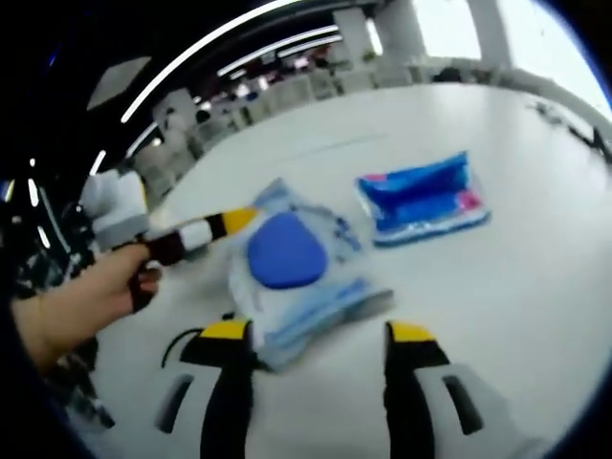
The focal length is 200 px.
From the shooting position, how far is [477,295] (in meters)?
0.114

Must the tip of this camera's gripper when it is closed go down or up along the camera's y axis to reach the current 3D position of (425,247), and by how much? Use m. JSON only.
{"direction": "up", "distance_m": 0.043}

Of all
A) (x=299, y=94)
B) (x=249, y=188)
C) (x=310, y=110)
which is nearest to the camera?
(x=249, y=188)

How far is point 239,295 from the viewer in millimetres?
180

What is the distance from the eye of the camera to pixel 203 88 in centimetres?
307.8

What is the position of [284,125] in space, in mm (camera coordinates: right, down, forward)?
(-106, -370, 624)

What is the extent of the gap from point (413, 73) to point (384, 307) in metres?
3.349

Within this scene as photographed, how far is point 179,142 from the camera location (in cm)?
245.1

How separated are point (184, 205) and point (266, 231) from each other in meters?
0.371

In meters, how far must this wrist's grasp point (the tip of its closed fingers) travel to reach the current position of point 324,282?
0.038

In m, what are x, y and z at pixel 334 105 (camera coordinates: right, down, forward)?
(0.069, -0.466, 0.634)

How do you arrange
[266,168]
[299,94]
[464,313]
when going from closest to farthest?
[464,313] < [266,168] < [299,94]

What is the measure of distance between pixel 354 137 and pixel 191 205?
0.400 metres

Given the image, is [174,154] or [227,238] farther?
[174,154]

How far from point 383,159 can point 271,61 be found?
129.18 inches

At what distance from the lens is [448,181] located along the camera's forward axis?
6.74 inches

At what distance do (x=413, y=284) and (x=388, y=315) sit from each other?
0.032 metres

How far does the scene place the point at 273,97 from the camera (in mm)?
1754

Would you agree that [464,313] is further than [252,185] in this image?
No

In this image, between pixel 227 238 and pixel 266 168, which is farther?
pixel 266 168

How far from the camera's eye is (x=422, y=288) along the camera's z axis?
138 millimetres

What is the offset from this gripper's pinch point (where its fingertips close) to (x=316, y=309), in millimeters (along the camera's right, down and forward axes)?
(-11, -1, 11)

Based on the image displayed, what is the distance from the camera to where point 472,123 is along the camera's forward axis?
28.7 centimetres

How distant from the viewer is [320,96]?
7.821ft

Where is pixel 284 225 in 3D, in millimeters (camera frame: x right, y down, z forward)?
(-34, -9, 225)

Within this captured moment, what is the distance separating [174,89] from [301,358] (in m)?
5.351

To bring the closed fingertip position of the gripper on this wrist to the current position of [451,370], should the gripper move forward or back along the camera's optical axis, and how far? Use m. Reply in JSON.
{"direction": "back", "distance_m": 0.076}
